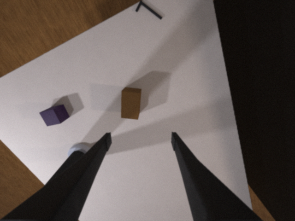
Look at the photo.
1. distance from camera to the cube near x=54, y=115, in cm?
About 38.5 centimeters
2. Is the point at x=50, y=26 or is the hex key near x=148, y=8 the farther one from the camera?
The point at x=50, y=26
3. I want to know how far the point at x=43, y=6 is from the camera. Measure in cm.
About 91.2 centimeters
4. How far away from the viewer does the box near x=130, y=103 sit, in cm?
About 35.9 centimeters
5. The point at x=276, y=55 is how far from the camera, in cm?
About 45.3 centimeters
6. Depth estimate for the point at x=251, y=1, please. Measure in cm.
About 47.1 centimeters
